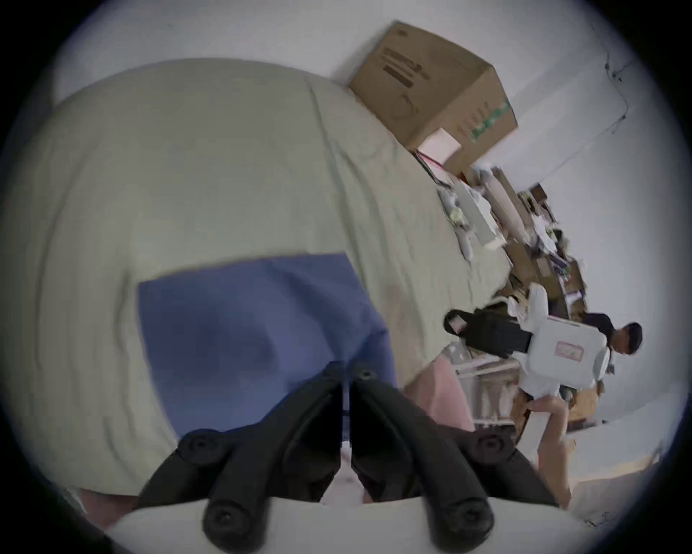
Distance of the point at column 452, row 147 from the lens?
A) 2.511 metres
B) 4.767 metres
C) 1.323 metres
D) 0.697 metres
D
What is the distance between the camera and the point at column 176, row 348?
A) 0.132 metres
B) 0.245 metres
A
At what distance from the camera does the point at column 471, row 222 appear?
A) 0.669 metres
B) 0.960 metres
A
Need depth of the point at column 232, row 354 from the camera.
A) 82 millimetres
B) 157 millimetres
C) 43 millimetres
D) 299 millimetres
B
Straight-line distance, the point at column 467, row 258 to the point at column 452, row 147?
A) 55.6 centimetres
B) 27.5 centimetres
A
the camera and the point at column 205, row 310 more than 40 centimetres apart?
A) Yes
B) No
B
